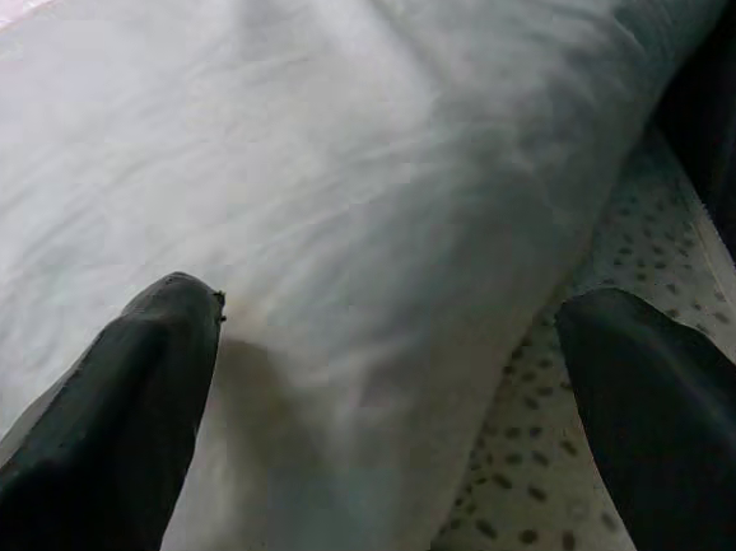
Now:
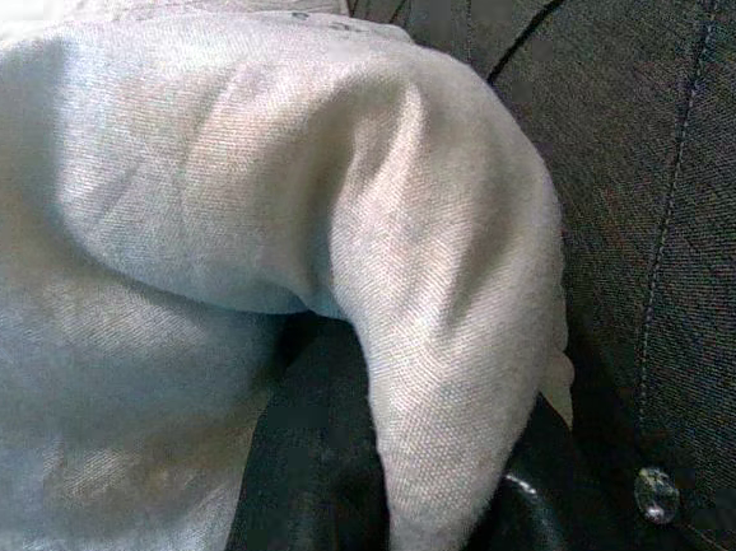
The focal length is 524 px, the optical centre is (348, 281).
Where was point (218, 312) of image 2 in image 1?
out of view
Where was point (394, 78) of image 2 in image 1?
out of view
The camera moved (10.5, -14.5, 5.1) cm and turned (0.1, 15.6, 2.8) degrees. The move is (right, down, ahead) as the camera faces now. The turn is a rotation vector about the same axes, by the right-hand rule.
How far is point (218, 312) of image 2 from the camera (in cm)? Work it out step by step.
Same point in image 1: out of view, so can't triangulate
Estimated depth ≈ 7.5 cm
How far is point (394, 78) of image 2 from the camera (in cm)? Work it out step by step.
Same point in image 1: out of view, so can't triangulate
Estimated depth ≈ 6.1 cm
